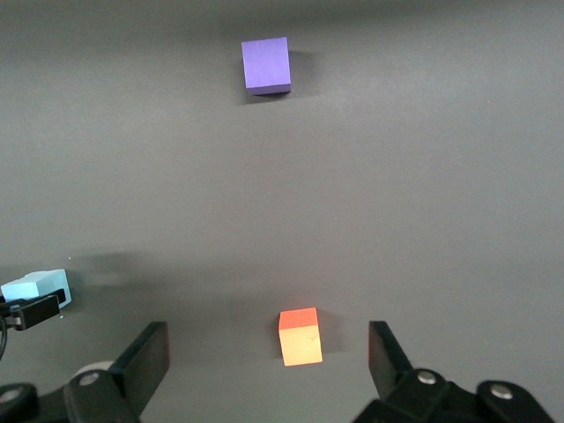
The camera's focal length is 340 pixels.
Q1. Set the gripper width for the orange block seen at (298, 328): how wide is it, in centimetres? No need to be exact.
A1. 6 centimetres

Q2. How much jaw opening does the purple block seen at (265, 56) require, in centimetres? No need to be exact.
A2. 6 centimetres

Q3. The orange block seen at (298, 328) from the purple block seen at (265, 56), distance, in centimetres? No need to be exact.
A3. 40 centimetres

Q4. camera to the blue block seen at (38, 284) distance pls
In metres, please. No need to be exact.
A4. 0.53 metres

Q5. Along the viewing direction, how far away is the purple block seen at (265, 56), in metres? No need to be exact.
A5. 0.47 metres

